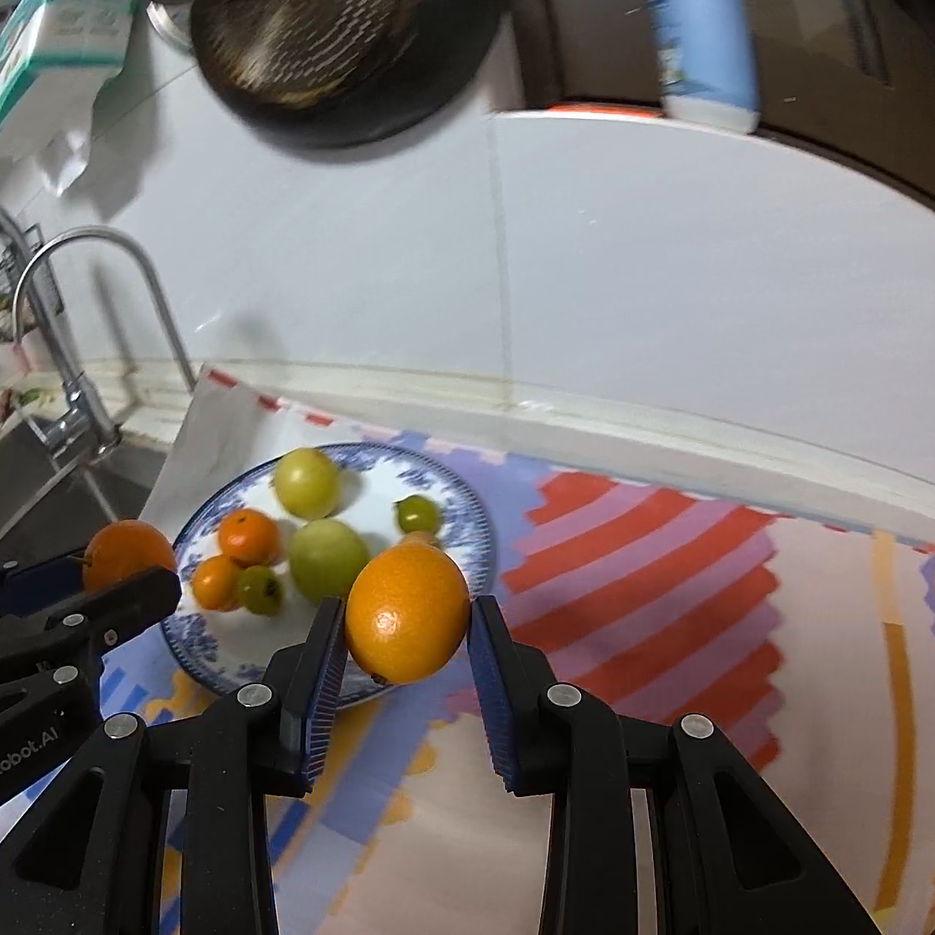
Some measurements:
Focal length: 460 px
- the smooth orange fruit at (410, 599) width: 0.031 m
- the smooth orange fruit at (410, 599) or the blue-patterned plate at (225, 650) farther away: The blue-patterned plate
